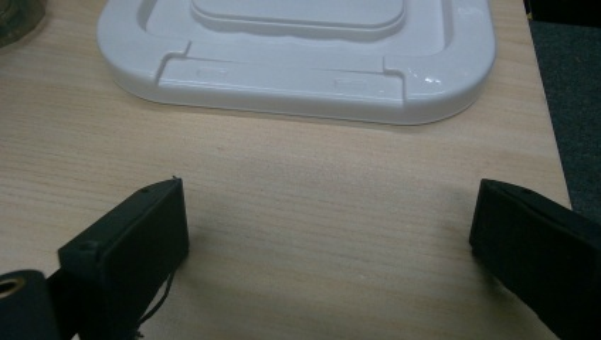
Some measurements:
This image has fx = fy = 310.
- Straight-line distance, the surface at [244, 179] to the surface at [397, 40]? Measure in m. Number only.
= 0.090
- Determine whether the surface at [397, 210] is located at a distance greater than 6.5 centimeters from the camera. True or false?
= true
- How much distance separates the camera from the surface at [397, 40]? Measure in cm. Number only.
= 13.4
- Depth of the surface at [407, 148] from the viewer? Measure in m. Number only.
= 0.116
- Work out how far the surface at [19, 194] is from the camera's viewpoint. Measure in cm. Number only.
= 10.8
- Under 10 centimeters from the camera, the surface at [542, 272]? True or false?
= true
